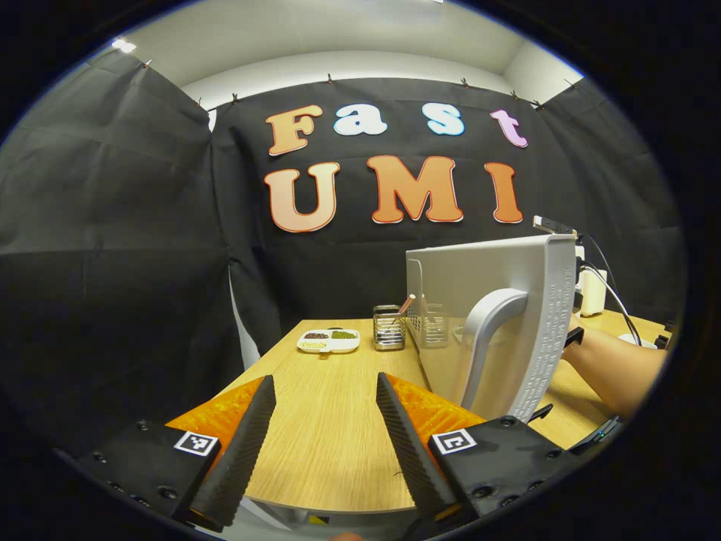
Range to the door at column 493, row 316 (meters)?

0.146 m

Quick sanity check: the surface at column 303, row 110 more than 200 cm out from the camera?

No

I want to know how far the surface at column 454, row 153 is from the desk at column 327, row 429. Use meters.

1.096 m

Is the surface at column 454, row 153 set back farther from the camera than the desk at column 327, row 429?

Yes

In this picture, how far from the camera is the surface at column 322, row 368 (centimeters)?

46.1 cm

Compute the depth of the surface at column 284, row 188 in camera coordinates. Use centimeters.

91.4 cm

